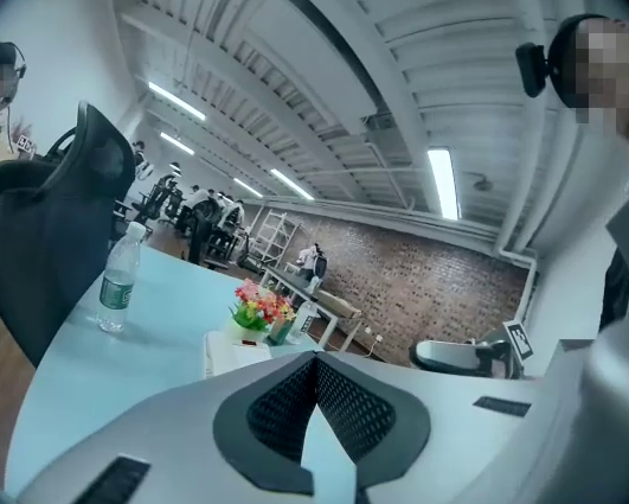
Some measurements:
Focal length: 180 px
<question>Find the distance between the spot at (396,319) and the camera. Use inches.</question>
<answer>117.0</answer>
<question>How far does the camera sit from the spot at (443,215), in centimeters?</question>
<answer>215.3</answer>
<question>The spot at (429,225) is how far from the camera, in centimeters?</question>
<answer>281.0</answer>
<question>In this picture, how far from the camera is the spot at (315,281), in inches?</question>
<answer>76.2</answer>
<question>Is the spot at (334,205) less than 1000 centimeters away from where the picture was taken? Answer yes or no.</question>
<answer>yes</answer>
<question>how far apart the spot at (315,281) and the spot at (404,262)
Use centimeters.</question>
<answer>219.9</answer>
